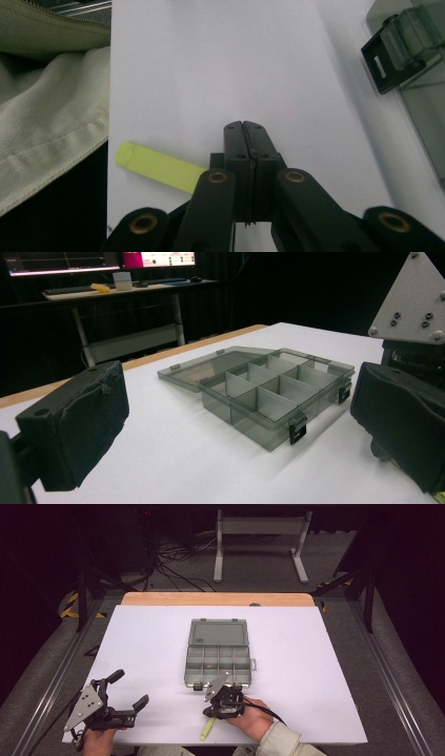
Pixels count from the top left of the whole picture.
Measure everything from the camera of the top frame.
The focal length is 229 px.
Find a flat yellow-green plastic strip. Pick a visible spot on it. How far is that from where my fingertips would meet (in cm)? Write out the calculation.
Where the fingertips would meet: pixel (240, 138), depth ≈ 11.2 cm
Flat yellow-green plastic strip: pixel (158, 167), depth ≈ 11.1 cm
Forward = object depth − fingertip depth = 11.1 − 11.2 = -0.1 cm
Right of the fingertips ≈ -4.0 cm
Down from the fingertips ≈ 1.4 cm
Straight-line distance = √(forward² + right² + down²) = √((-0.1)² + (-4.0)² + 1.4²) = 4.2 cm
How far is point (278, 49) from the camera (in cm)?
13.2
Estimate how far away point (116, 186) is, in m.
0.118
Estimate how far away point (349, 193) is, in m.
0.104
